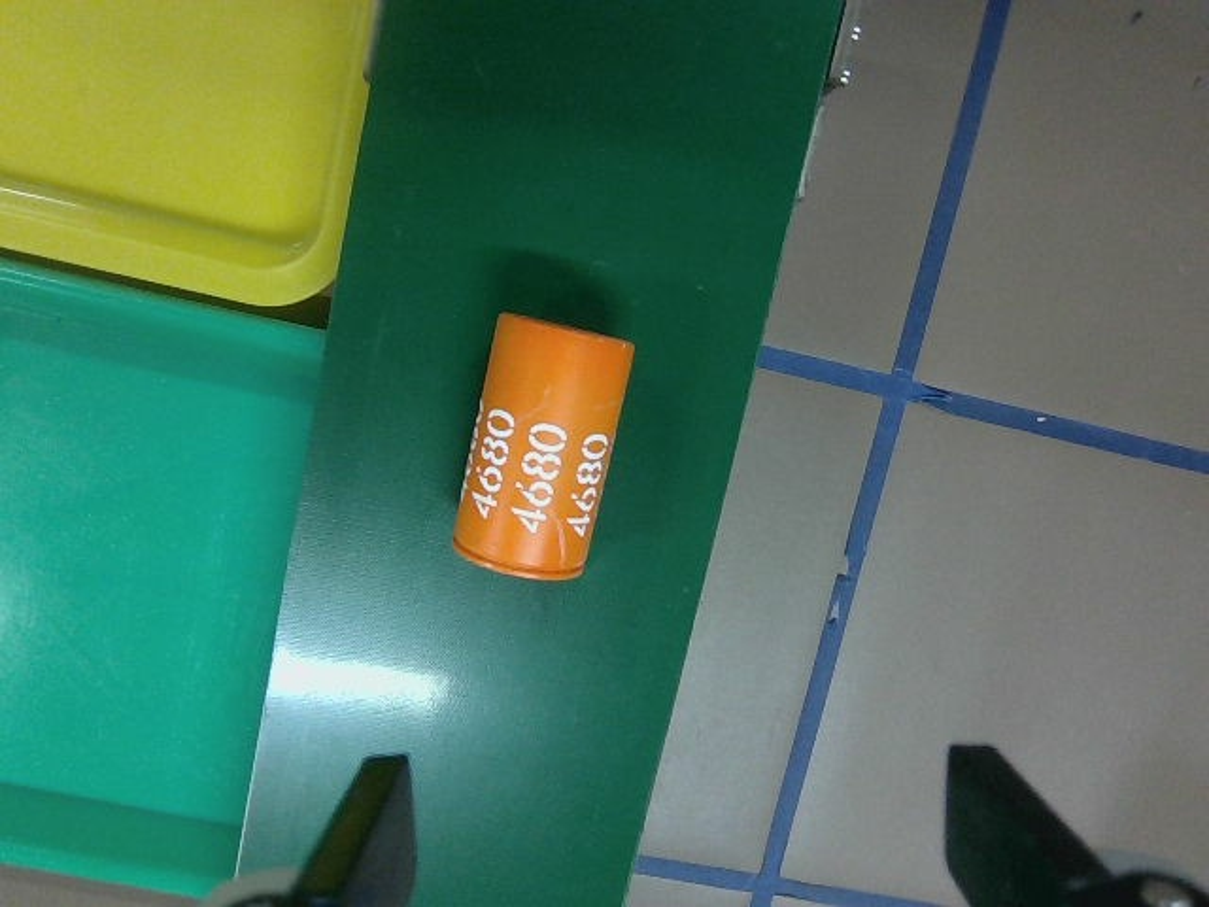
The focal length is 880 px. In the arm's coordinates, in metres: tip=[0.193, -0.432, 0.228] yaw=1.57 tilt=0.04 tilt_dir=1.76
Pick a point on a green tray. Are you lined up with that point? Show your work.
Green tray: at (157, 414)
Where the gripper would land: (624, 566)
Offset right in the picture: about -0.192 m
Offset up in the picture: about 0.057 m
Picture right, in the arm's axes = (cos(yaw), sin(yaw)) = (cos(1.57), sin(1.57)) = (0.001, 1.000)
Picture up, in the arm's axes = (-sin(yaw), cos(yaw)) = (-1.000, 0.001)
Move = offset right * picture right + offset up * picture up = -0.192 * (0.001, 1.000) + 0.057 * (-1.000, 0.001) = (-0.057, -0.192) m
Goal = tip + move = (0.193, -0.432) + (-0.057, -0.192) = (0.136, -0.624) m
Length of the move = sqrt((-0.057)^2 + (-0.192)^2) = 0.200 m
Lined up (within 0.02 m)? 0.200 >= 0.02, so no
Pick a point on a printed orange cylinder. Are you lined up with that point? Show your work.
Printed orange cylinder: at (556, 382)
Where the gripper would land: (624, 566)
Offset right in the picture: about -0.022 m
Offset up in the picture: about 0.068 m
Picture right, in the arm's axes = (cos(yaw), sin(yaw)) = (cos(1.57), sin(1.57)) = (0.001, 1.000)
Picture up, in the arm's axes = (-sin(yaw), cos(yaw)) = (-1.000, 0.001)
Move = offset right * picture right + offset up * picture up = -0.022 * (0.001, 1.000) + 0.068 * (-1.000, 0.001) = (-0.068, -0.022) m
Goal = tip + move = (0.193, -0.432) + (-0.068, -0.022) = (0.125, -0.454) m
Length of the move = sqrt((-0.068)^2 + (-0.022)^2) = 0.071 m
Lined up (within 0.02 m)? 0.071 >= 0.02, so no
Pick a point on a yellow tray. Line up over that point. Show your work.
Yellow tray: at (182, 133)
Where the gripper would land: (624, 566)
Offset right in the picture: about -0.172 m
Offset up in the picture: about 0.171 m
Picture right, in the arm's axes = (cos(yaw), sin(yaw)) = (cos(1.57), sin(1.57)) = (0.001, 1.000)
Picture up, in the arm's axes = (-sin(yaw), cos(yaw)) = (-1.000, 0.001)
Move = offset right * picture right + offset up * picture up = -0.172 * (0.001, 1.000) + 0.171 * (-1.000, 0.001) = (-0.171, -0.172) m
Goal = tip + move = (0.193, -0.432) + (-0.171, -0.172) = (0.022, -0.604) m
Length of the move = sqrt((-0.171)^2 + (-0.172)^2) = 0.243 m
Lined up to begin with (within 0.02 m)? 0.243 >= 0.02, so no
